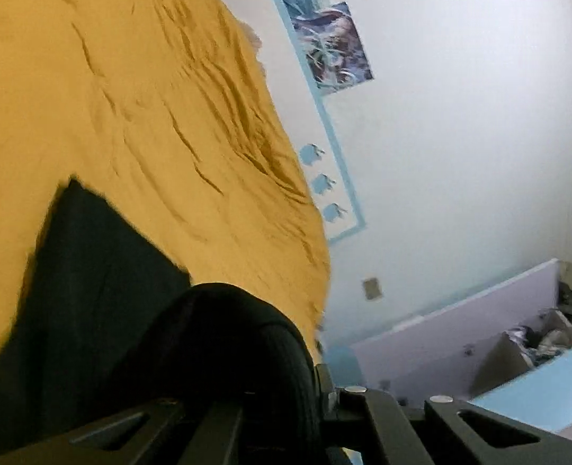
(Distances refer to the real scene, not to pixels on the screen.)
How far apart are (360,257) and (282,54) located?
1.211 meters

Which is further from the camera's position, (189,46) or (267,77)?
(267,77)

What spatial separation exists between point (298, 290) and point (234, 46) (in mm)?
1000

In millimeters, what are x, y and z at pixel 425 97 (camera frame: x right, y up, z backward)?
(715, 727, -1916)

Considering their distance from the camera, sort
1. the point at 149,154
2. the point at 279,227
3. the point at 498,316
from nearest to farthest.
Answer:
the point at 149,154 → the point at 279,227 → the point at 498,316

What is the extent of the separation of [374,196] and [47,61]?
194.0 cm

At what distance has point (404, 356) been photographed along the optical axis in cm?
208.0

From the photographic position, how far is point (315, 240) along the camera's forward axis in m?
1.856

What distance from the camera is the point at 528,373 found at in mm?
1864

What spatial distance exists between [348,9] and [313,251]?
3.901 ft

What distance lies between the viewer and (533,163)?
209.4 centimetres

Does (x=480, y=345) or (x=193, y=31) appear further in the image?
(x=480, y=345)

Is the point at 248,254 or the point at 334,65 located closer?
the point at 248,254

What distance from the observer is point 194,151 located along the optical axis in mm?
921

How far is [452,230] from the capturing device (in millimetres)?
2255

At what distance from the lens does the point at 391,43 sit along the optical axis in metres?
1.785

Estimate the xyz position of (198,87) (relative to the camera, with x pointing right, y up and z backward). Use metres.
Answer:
(-0.289, 0.480, -1.230)

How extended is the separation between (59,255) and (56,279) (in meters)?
0.021

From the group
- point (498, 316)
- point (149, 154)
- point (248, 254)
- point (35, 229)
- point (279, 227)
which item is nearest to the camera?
point (35, 229)

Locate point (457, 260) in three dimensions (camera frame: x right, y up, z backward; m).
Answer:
(1.080, -0.157, -2.340)

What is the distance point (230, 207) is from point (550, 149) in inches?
82.51

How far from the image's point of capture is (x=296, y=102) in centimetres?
184.2

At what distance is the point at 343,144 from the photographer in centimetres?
198.4
